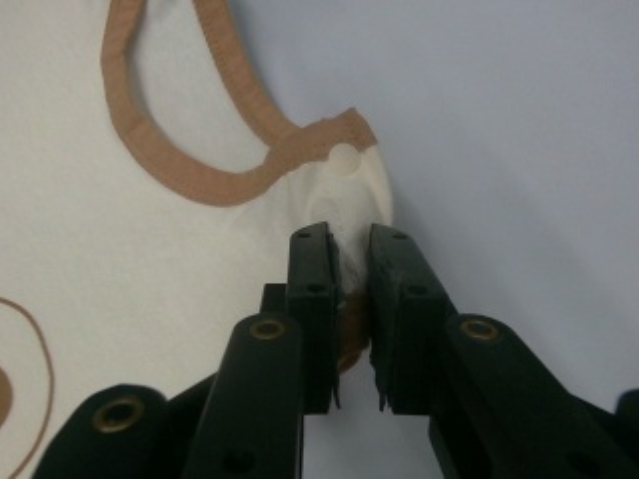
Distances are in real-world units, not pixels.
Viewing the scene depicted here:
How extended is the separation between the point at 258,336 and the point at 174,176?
100mm

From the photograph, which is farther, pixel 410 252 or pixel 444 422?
pixel 410 252

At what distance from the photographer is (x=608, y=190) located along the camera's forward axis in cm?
16.5

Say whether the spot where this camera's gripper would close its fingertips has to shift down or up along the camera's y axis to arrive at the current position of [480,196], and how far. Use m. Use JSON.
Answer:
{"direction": "up", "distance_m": 0.022}

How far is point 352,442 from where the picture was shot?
129mm

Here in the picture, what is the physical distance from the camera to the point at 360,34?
18.4 cm

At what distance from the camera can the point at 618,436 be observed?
5.7 cm

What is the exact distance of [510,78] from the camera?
181 mm

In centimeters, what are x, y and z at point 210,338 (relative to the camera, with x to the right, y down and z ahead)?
(-3.1, 2.8, 12.0)

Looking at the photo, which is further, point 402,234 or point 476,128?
point 476,128

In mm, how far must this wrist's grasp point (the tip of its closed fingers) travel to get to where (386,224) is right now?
16

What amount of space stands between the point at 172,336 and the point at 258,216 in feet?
0.143

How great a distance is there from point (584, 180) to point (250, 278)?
0.130 m

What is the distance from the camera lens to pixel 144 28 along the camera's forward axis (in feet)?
0.579

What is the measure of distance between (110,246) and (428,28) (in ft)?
0.512

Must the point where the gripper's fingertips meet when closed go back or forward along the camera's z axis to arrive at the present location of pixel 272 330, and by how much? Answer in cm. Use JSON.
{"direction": "back", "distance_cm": 4.0}

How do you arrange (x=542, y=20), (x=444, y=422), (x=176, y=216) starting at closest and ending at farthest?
(x=444, y=422) → (x=176, y=216) → (x=542, y=20)

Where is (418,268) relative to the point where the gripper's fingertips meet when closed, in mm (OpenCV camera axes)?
(14, -1, -28)

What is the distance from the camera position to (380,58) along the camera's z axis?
18.0 cm

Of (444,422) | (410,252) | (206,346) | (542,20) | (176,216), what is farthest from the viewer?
(542,20)

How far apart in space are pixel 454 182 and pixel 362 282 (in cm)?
8.2

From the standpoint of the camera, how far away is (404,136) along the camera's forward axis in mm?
168

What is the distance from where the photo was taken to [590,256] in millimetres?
155

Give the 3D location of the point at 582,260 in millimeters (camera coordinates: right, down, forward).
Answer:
(91, 7, 154)

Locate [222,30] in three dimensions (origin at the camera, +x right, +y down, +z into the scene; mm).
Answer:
(-38, -83, 170)

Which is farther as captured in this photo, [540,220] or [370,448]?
[540,220]
